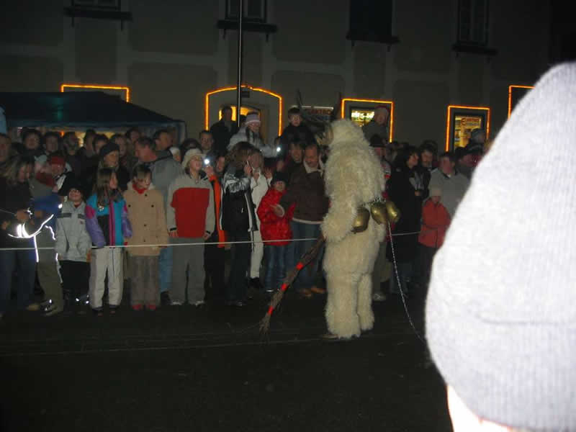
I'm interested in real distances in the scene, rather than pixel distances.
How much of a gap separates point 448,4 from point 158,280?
12717 mm

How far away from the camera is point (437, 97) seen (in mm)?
16781

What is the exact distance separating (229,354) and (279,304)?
1840mm

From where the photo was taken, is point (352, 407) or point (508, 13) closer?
point (352, 407)

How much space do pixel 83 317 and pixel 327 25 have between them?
11.0 metres

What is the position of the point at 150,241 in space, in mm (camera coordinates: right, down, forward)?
(-1632, 304, 7219)

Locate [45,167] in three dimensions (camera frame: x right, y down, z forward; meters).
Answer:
(-3.12, -0.62, 7.79)

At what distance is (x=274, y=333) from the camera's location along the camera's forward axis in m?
6.41

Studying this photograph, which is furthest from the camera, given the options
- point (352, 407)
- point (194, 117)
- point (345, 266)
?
point (194, 117)

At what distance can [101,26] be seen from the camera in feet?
46.2

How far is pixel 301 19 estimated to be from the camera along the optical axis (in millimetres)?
15242

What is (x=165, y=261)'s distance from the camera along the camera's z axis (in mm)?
7656

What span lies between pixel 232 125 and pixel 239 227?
12.9 feet

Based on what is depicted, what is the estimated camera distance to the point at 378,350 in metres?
5.84

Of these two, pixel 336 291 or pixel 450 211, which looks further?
pixel 450 211

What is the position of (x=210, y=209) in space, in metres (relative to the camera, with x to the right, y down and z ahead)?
(-0.98, -0.08, 7.65)

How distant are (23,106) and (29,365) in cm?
629

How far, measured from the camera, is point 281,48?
49.9 feet

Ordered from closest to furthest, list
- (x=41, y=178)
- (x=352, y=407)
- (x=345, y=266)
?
(x=352, y=407)
(x=345, y=266)
(x=41, y=178)

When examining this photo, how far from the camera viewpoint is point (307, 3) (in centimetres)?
1523

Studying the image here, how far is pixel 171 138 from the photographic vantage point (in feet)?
31.1

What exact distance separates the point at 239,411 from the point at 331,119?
3458 mm

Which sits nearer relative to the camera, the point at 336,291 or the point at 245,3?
the point at 336,291
